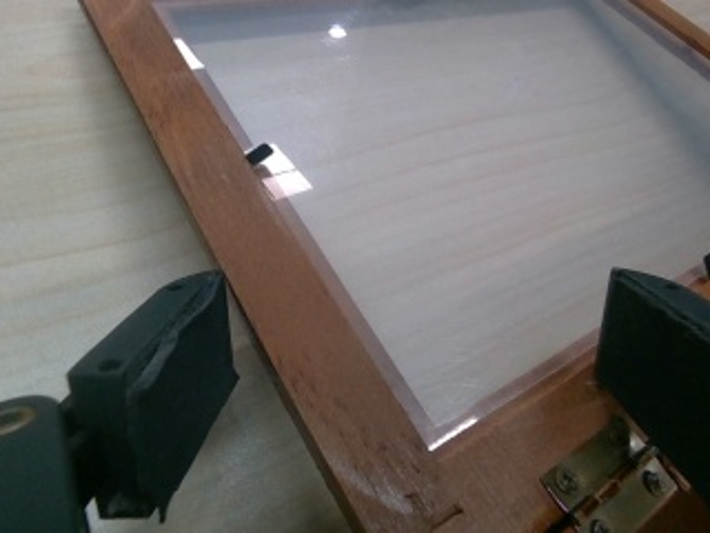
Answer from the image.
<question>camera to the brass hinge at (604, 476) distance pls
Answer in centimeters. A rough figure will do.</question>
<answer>~9 centimeters</answer>
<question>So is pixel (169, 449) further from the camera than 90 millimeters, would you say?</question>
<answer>no</answer>
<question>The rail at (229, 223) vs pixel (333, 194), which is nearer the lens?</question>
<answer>the rail at (229, 223)</answer>
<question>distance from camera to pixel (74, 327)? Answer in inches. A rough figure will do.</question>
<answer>~5 inches</answer>
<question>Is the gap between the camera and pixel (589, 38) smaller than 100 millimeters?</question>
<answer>no</answer>
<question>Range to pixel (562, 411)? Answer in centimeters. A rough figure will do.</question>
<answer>~9 centimeters</answer>
